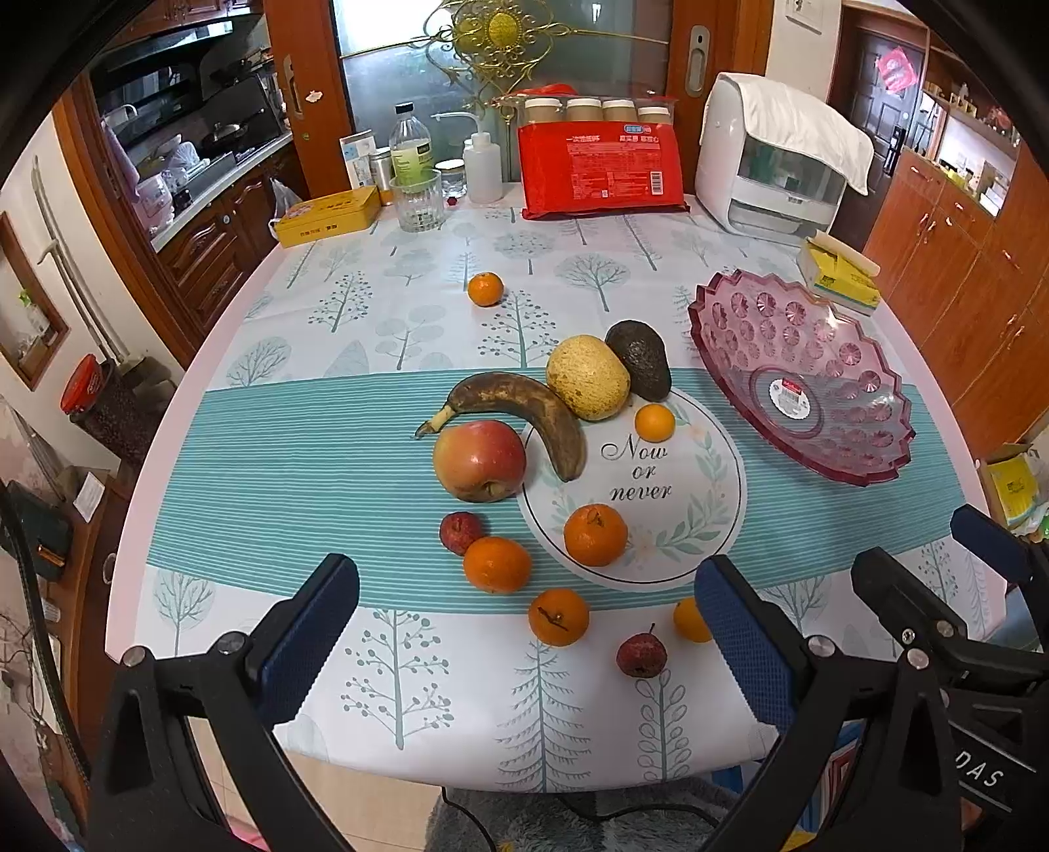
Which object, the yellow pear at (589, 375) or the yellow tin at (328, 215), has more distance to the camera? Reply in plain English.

Checking the yellow pear at (589, 375) against the yellow tin at (328, 215), the farther from the camera turns out to be the yellow tin.

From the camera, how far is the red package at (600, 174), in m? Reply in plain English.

The estimated depth of the red package at (600, 174) from the camera is 0.512 meters.

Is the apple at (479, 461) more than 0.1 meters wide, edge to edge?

no

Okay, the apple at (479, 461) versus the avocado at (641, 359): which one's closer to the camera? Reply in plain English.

Comparing the apple at (479, 461) and the avocado at (641, 359), the smaller distance from the camera belongs to the apple.

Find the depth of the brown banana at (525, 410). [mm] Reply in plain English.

The distance between the lens and the brown banana at (525, 410) is 339 millimeters.

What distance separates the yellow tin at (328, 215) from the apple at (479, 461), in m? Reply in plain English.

The estimated distance from the apple at (479, 461) to the yellow tin at (328, 215) is 0.577 meters.

